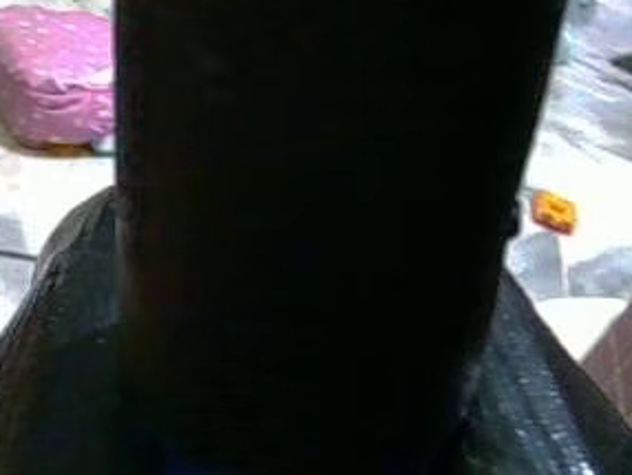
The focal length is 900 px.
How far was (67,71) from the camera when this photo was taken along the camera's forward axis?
1211mm

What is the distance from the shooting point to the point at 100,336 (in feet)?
0.20

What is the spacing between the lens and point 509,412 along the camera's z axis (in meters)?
0.07

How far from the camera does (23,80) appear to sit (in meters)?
1.19

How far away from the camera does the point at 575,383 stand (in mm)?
70

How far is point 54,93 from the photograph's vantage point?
1.20 m
